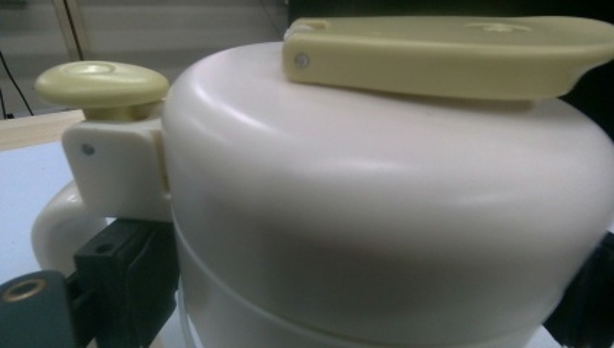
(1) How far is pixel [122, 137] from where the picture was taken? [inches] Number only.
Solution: 2.5
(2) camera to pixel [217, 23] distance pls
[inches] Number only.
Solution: 52.3
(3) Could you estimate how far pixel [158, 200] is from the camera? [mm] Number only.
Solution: 69
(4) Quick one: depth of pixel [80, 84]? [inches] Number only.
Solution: 2.5
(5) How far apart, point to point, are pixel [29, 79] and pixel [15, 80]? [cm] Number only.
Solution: 3.6
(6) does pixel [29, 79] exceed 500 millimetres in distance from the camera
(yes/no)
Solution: Yes.
